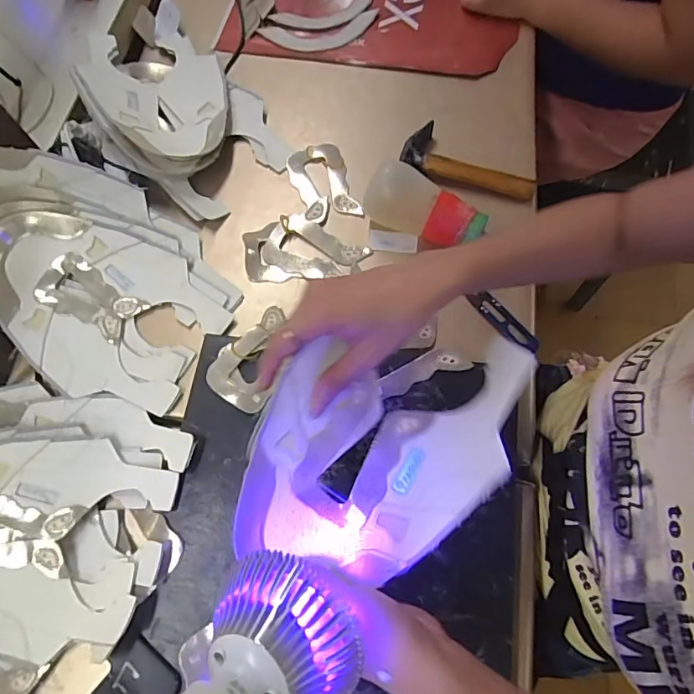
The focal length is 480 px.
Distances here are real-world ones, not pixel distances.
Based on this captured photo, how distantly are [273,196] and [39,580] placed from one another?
44.1cm

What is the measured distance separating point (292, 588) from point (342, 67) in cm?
62.2

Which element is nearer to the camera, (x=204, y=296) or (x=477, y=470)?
(x=477, y=470)

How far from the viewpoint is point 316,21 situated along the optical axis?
2.161ft

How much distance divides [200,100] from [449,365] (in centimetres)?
44.8

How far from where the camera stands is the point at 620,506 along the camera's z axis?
10.82 inches

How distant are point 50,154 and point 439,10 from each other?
534 mm

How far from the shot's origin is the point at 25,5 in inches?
27.17

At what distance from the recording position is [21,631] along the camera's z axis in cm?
40.1

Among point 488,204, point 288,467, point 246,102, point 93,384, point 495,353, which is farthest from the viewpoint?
point 246,102

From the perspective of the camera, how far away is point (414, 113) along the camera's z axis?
599 millimetres

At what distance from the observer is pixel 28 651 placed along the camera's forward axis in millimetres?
397

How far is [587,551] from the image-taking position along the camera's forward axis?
37.9cm

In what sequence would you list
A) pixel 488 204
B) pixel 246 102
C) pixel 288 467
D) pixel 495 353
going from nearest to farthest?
pixel 288 467
pixel 495 353
pixel 488 204
pixel 246 102

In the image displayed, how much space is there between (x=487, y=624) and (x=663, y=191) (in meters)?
0.357

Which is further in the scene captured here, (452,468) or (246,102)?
(246,102)

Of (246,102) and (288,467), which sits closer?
(288,467)

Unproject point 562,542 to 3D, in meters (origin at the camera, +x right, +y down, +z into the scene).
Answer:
(0.185, 0.168, 0.412)

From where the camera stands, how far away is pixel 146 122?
0.572m

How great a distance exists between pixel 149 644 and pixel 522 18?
0.818m

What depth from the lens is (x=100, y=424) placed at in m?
0.472

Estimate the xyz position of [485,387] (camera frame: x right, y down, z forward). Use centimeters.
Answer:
(10.9, 3.2, 37.7)

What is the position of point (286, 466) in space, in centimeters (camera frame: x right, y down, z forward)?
(-4.4, 8.6, 34.5)
